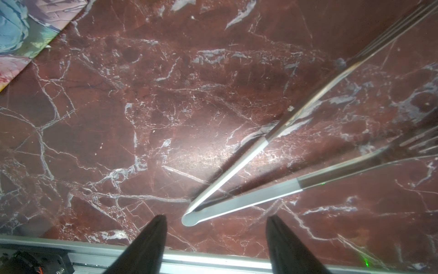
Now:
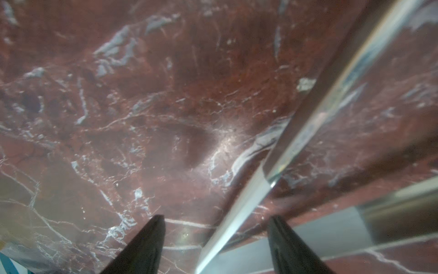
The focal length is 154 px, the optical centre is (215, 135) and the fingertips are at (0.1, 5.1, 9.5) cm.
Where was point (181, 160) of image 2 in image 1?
[213, 127]
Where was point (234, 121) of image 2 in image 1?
[254, 114]
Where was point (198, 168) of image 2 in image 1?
[221, 136]
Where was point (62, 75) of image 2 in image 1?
[169, 51]
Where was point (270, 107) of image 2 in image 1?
[273, 113]
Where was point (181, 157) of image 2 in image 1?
[214, 125]
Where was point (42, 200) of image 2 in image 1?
[62, 125]
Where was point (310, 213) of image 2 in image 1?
[272, 182]
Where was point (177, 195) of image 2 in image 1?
[196, 151]
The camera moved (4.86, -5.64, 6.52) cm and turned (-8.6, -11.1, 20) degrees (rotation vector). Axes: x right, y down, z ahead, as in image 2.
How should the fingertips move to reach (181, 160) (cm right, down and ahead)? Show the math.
Match in image 1: (213, 127)
Lens distortion: small
Corrected for the turn = (213, 127) rotated by (8.6, 11.1, -20) degrees = (236, 100)
Disparity in y = 100 - 160 = -60 px
Pixels from centre = 100 - 135 = -35 px
Depth = (focal length * move down - pixels from centre * move ahead) / disparity = (154 * (-5.64) - (-35) * 6.52) / (-60) = (-868.56 - (-228.2)) / (-60) = -640.36 / (-60) = 10.7 cm
Right of the camera = (x - centre x) * depth / focal length = (181 - 215) * 10.7 / 154 = -2.4 cm
Down from the camera = (y - centre y) * depth / focal length = (160 - 135) * 10.7 / 154 = 1.7 cm
Offset = (right, down, depth) - fingertips = (-2.4, 1.7, 10.7) - (0.1, 5.1, 9.5) = (-2.5, -3.4, 1.2) cm
Is that point where the fingertips would close? no
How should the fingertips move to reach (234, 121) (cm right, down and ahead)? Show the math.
Match in image 1: (254, 114)
Lens distortion: small
Corrected for the turn = (254, 114) rotated by (8.6, 11.1, -20) degrees = (274, 69)
Disparity in y = 69 - 121 = -52 px
Pixels from centre = 69 - 135 = -66 px
Depth = (focal length * move down - pixels from centre * move ahead) / disparity = (154 * (-5.64) - (-66) * 6.52) / (-52) = (-868.56 - (-430.32)) / (-52) = -438.24 / (-52) = 8.4 cm
Right of the camera = (x - centre x) * depth / focal length = (234 - 215) * 8.4 / 154 = 1.0 cm
Down from the camera = (y - centre y) * depth / focal length = (121 - 135) * 8.4 / 154 = -0.8 cm
Offset = (right, down, depth) - fingertips = (1.0, -0.8, 8.4) - (0.1, 5.1, 9.5) = (0.9, -5.9, -1.1) cm
Is that point where the fingertips would close? no
